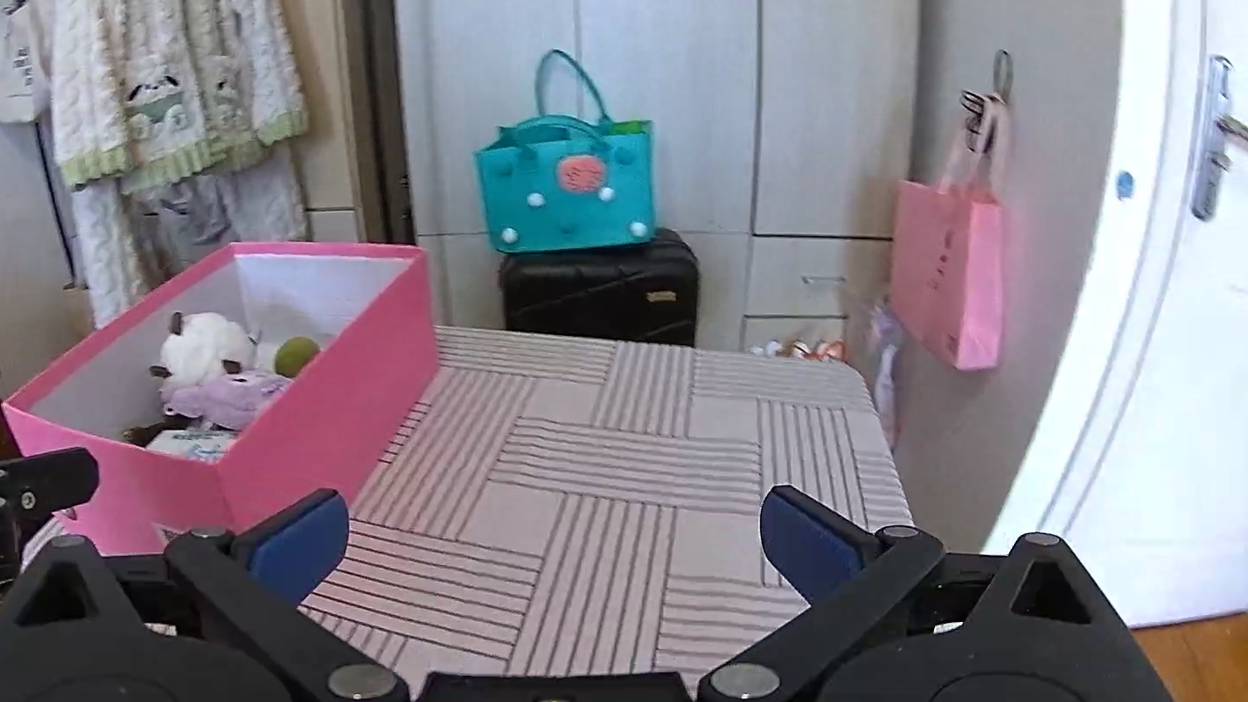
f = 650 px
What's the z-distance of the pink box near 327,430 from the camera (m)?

0.368 m

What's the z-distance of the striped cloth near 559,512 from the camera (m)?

0.400 m

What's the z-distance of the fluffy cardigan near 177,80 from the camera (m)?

0.940 m

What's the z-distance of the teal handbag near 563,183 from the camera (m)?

1.065 m

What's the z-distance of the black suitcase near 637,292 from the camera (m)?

1.120 m

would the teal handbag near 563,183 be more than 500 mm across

no

